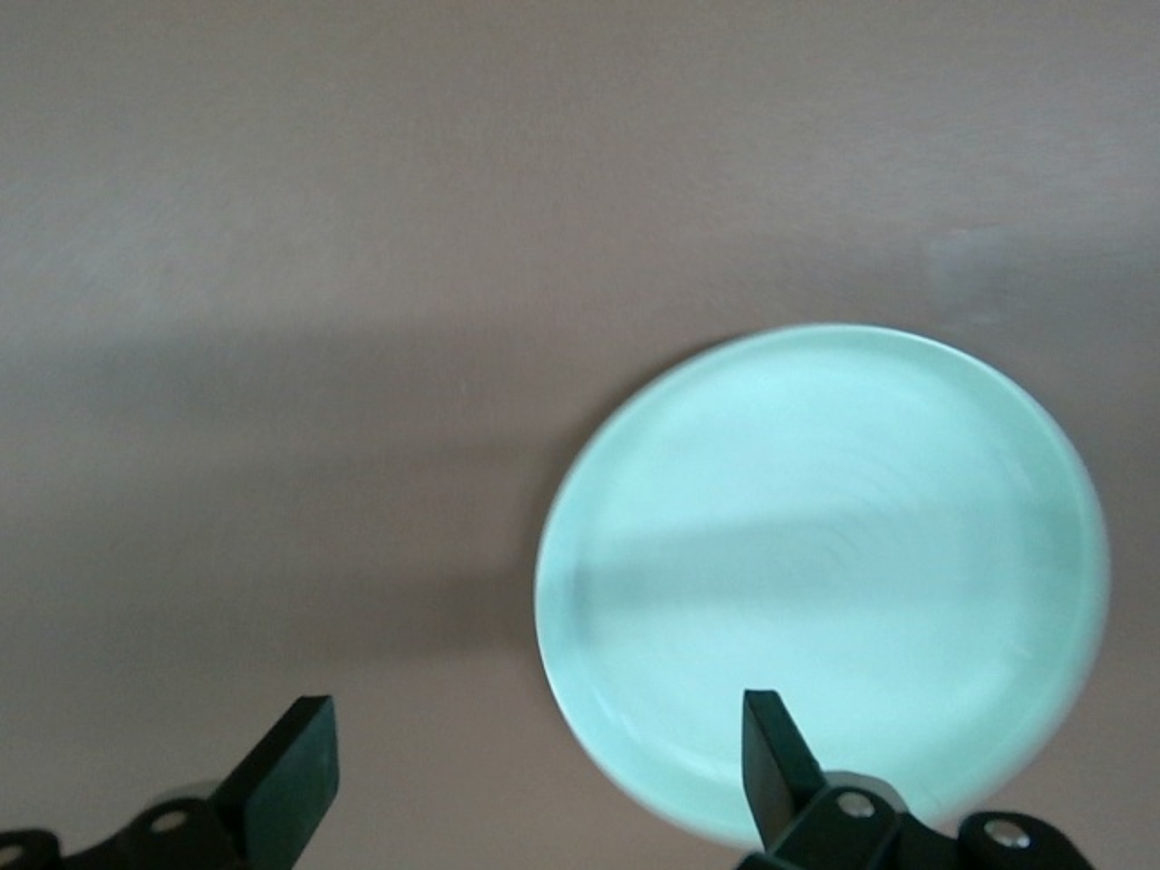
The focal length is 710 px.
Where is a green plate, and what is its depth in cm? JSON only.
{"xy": [821, 582], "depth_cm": 24.8}
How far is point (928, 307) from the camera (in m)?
0.228
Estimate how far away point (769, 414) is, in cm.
23.4
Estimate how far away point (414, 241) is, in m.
0.225
